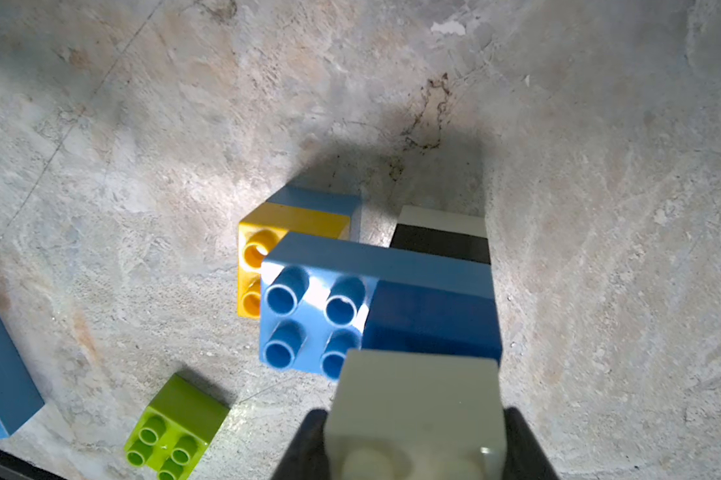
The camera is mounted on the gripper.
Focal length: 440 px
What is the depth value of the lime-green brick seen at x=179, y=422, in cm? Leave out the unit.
19.8
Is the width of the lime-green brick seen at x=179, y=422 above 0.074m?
nope
